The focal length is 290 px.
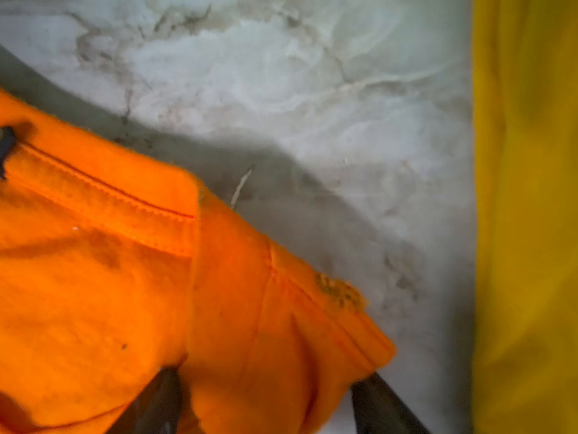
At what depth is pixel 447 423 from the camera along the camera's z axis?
99 mm

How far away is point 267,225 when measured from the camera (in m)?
0.095

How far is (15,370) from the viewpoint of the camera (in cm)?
9.1

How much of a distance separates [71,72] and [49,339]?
82mm

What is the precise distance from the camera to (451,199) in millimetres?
90

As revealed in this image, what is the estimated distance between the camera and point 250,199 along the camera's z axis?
9.4 cm

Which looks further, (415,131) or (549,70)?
(415,131)

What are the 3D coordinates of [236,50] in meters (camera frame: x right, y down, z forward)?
(-0.016, -0.048, 0.089)

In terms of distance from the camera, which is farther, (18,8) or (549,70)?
(18,8)

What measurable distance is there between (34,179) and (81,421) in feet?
0.245

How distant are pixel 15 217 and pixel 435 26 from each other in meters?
0.135

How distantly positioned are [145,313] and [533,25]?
116 mm

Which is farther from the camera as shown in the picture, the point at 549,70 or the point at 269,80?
the point at 269,80

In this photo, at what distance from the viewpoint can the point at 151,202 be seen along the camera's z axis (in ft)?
0.269

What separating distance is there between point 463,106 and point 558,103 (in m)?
0.024

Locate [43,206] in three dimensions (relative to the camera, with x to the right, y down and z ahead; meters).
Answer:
(-0.075, -0.003, 0.084)

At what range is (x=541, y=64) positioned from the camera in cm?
6.5

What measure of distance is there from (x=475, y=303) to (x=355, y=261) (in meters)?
0.037

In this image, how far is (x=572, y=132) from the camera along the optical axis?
67mm

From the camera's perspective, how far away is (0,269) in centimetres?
8.5

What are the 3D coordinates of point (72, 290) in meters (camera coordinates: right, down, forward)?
(-0.066, 0.021, 0.085)
